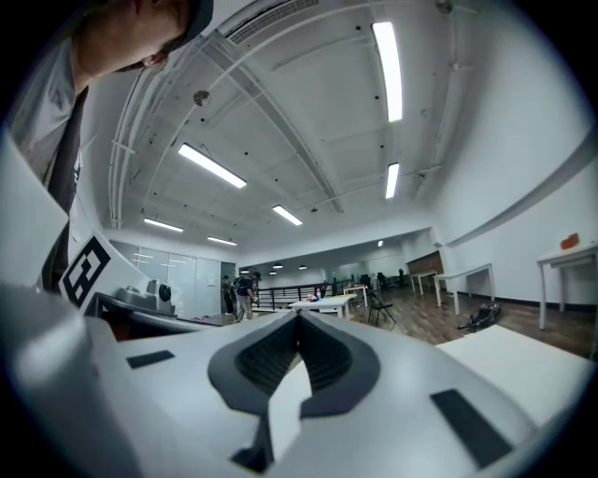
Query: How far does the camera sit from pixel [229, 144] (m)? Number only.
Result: 2.20
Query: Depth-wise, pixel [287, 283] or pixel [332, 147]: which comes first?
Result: pixel [332, 147]
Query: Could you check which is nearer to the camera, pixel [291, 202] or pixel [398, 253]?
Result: pixel [291, 202]
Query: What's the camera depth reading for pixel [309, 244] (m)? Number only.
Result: 5.16
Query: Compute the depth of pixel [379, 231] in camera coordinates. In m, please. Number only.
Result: 4.15
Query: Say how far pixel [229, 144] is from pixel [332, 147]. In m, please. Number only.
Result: 1.98
